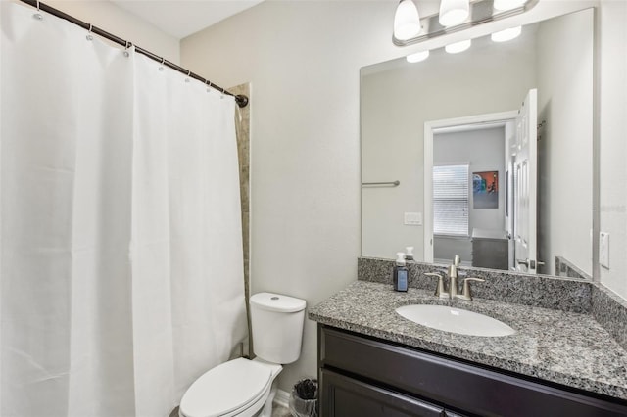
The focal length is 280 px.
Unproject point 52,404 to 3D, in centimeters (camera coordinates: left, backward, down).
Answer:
(99, -105, 75)

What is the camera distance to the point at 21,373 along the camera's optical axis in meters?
1.00

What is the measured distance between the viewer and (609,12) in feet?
3.06

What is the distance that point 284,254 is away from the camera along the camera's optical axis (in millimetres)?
1743

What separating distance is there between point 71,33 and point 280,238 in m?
1.33

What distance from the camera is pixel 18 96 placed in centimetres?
99

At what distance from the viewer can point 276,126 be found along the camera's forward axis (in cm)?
176

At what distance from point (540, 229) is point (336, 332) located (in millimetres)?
947

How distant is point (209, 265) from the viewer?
161 cm

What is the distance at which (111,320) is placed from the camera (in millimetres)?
1207

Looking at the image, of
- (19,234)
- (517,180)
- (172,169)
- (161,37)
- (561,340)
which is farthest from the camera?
(161,37)

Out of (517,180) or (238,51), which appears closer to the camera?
(517,180)

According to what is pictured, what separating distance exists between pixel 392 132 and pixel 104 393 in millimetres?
1801

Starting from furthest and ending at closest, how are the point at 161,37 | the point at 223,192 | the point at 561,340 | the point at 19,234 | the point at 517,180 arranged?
the point at 161,37, the point at 223,192, the point at 517,180, the point at 19,234, the point at 561,340

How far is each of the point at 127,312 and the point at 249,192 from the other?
3.09ft

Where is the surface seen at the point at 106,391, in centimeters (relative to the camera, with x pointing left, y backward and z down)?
(90, -120, 79)

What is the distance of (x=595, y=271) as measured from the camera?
1.01 meters

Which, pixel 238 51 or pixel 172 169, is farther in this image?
pixel 238 51

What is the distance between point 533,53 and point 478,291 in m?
1.02

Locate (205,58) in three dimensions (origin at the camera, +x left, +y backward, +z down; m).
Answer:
(0.81, -2.07, -1.13)

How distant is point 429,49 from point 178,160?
1.37 meters

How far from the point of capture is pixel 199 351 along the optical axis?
1535mm

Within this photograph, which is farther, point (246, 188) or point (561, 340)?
point (246, 188)
